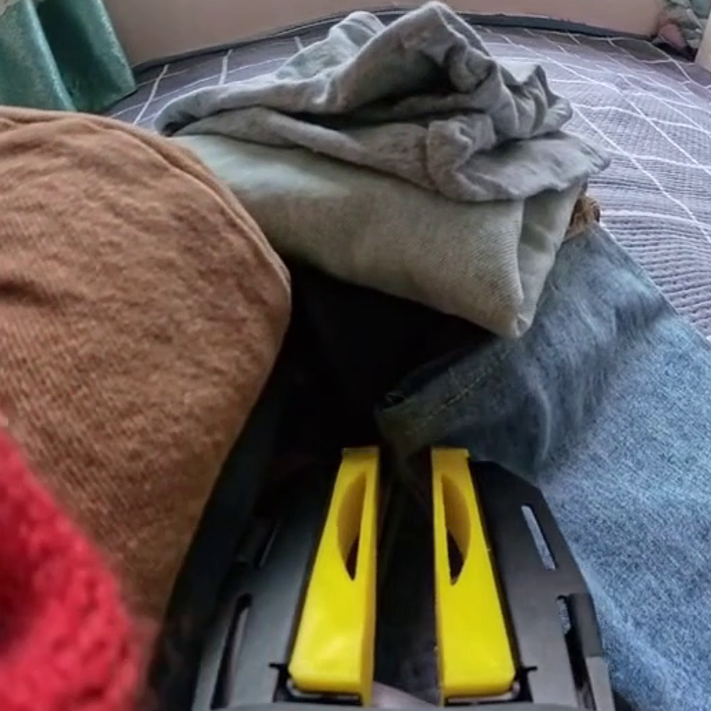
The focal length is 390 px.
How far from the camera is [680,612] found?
0.827 feet

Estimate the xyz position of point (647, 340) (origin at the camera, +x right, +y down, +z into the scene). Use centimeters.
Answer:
(42.0, -4.5, 47.2)

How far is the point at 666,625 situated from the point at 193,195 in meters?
0.536

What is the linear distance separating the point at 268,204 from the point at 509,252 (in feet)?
0.592

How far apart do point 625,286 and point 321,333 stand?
0.508m

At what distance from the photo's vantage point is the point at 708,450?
359mm

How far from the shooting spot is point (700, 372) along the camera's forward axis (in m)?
0.433

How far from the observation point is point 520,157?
0.348 meters

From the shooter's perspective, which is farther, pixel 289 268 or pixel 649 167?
pixel 649 167

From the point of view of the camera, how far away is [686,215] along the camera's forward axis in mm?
701

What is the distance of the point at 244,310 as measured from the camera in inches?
7.88

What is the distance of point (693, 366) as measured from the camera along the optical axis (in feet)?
1.443

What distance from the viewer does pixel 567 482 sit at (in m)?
0.356

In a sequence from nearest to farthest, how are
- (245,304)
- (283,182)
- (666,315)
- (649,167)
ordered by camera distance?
(245,304) → (283,182) → (666,315) → (649,167)

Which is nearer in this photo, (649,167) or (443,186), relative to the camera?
(443,186)

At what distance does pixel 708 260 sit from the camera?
0.601 m

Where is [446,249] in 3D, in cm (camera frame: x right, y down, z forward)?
(6.0, -7.4, 26.2)

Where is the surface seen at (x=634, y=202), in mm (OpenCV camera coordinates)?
(589, -377, 702)

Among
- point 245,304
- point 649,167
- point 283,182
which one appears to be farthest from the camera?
point 649,167

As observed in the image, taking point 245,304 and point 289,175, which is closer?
point 245,304

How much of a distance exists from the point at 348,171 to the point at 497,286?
0.142 meters

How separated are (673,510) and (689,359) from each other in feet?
0.836

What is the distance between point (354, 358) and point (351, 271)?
0.065m
